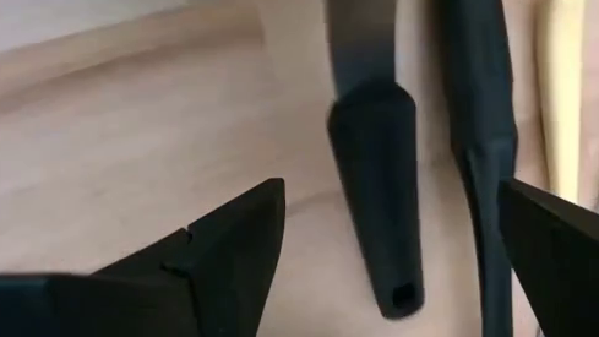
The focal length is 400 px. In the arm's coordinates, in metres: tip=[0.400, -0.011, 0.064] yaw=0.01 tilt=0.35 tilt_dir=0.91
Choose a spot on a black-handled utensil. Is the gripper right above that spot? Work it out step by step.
Black-handled utensil: at (474, 50)
Going straight down, the gripper lands at: (345, 161)
Offset right in the picture: about 0.047 m
Offset up in the picture: about 0.047 m
Picture right, in the arm's axes = (cos(yaw), sin(yaw)) = (cos(0.01), sin(0.01)) = (1.000, 0.010)
Picture up, in the arm's axes = (-sin(yaw), cos(yaw)) = (-0.010, 1.000)
Move = offset right * picture right + offset up * picture up = 0.047 * (1.000, 0.010) + 0.047 * (-0.010, 1.000) = (0.047, 0.047) m
New position = tip + move = (0.400, -0.011) + (0.047, 0.047) = (0.447, 0.036) m
Length of the move = sqrt(0.047^2 + 0.047^2) = 0.066 m
Lined up (within 0.02 m)? 0.066 >= 0.02, so no
